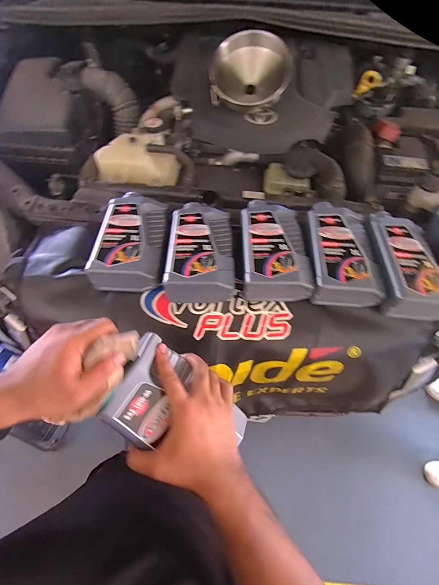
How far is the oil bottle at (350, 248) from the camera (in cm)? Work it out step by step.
Opposite edges: (345, 208), (345, 307)
Real size ≈ 18.6 cm
Apparent size = 307 − 208 = 99 px
Focal length ≈ 290 px
Distance = focal length × real size / apparent size = 290 × 18.6 / 99 = 54.5 cm
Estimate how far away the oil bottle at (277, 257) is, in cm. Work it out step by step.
Opposite edges: (278, 205), (278, 302)
Real size ≈ 18.4 cm
Apparent size = 302 − 205 = 97 px
Distance = focal length × real size / apparent size = 290 × 18.4 / 97 = 55.0 cm
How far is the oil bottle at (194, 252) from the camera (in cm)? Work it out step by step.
Opposite edges: (198, 203), (198, 303)
Real size ≈ 18.8 cm
Apparent size = 303 − 203 = 100 px
Distance = focal length × real size / apparent size = 290 × 18.8 / 100 = 54.5 cm
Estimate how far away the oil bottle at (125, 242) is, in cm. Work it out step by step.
Opposite edges: (127, 192), (127, 292)
Real size ≈ 19.0 cm
Apparent size = 292 − 192 = 100 px
Distance = focal length × real size / apparent size = 290 × 19.0 / 100 = 55.1 cm
